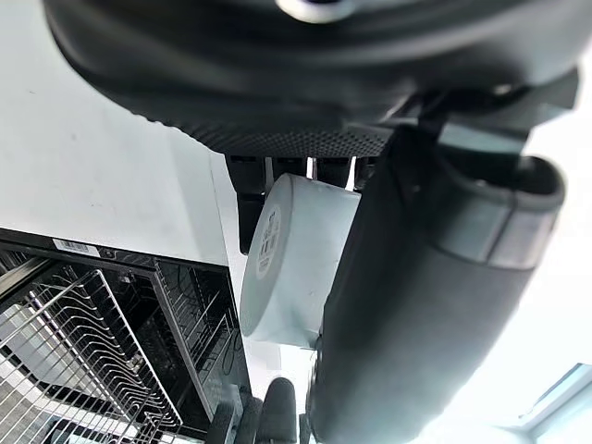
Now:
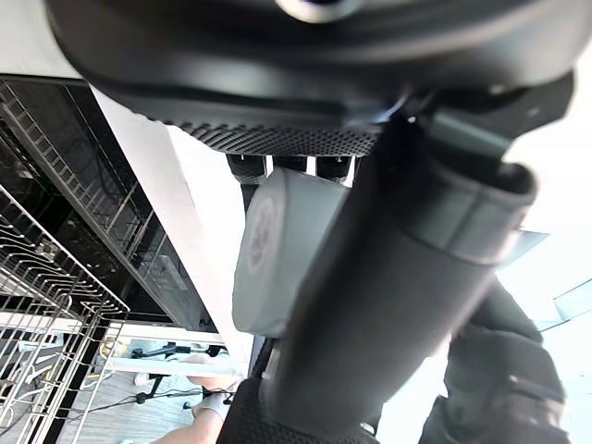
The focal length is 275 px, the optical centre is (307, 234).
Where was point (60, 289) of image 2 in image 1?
[131, 398]
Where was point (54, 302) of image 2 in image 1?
[123, 409]
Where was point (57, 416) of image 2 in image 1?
out of view
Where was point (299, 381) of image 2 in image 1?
on the gripper
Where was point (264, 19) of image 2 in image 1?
on the gripper
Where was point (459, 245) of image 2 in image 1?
moved
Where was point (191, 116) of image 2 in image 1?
on the gripper
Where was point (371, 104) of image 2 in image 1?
on the gripper
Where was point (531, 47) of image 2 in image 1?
on the gripper
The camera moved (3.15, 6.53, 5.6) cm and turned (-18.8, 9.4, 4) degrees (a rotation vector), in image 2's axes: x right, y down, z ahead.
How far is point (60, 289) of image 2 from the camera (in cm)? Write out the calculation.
Same point in image 1: (131, 398)
Lens distortion: small
Without the rotation = (131, 398) rotated by (18.8, -9.4, -4) degrees = (100, 316)
Shift in x = 100 - 60 = 40 px
Pixels from centre = 100 - 307 = -207 px
Depth = (focal length · move right - pixels from centre · move ahead) / shift = (275 · 3.15 - (-207) · 5.6) / 40 = (866.25 - (-1159.2)) / 40 = 2025.45 / 40 = 50.6 cm
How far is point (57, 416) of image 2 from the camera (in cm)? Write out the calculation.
Same point in image 1: out of view, so can't triangulate
Depth ≈ 49.5 cm
